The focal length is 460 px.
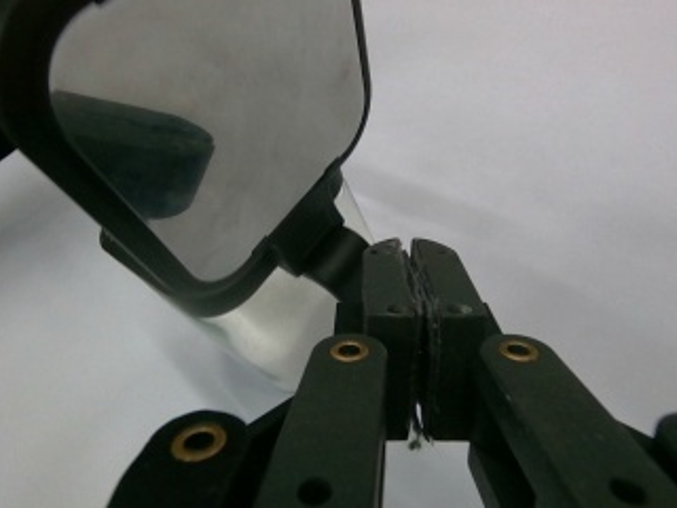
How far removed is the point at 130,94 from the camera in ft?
0.230

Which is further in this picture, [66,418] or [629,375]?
[66,418]

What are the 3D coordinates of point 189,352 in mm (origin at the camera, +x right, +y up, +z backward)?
(-72, -48, -230)

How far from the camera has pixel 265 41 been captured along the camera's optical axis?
0.086m

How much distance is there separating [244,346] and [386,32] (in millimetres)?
302

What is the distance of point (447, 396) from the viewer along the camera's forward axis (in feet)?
0.255

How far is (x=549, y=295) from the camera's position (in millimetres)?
178

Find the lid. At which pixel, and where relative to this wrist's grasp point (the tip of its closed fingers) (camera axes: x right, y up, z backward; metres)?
(208, 128), offset (-0.040, 0.029, 0.026)

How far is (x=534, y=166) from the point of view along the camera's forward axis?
22.3cm

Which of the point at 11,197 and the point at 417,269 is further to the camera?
the point at 11,197

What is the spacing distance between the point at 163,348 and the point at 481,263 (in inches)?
6.34

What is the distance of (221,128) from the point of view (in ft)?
0.287

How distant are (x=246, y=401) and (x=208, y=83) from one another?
0.152 metres

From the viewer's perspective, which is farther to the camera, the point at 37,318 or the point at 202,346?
the point at 37,318

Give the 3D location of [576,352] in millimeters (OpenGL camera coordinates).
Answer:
(86, -36, -161)

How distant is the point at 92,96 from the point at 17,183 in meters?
0.445

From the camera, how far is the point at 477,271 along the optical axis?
19.7 cm

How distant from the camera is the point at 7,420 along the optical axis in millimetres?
246
